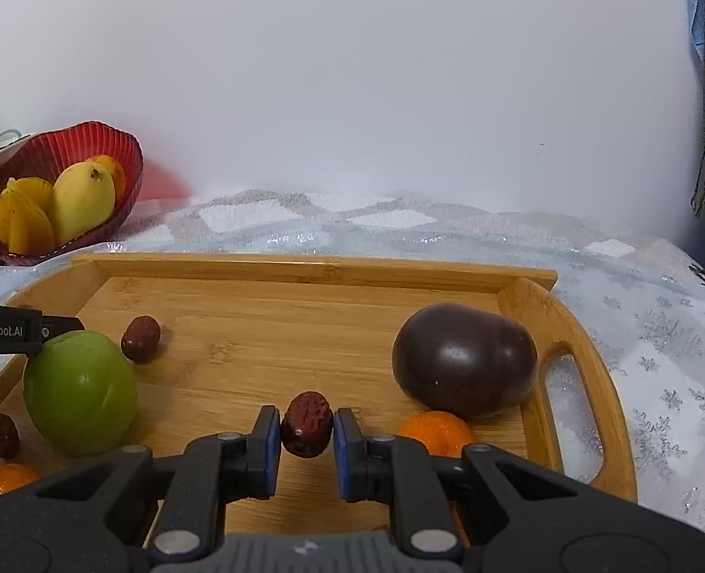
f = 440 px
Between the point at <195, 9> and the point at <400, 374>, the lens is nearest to the point at <400, 374>.
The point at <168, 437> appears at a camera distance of 191 mm.
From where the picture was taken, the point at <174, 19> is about 441 mm away.
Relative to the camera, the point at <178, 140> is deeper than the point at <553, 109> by 73 mm.
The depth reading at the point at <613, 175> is 487 mm.
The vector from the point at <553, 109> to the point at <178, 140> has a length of 477 mm.
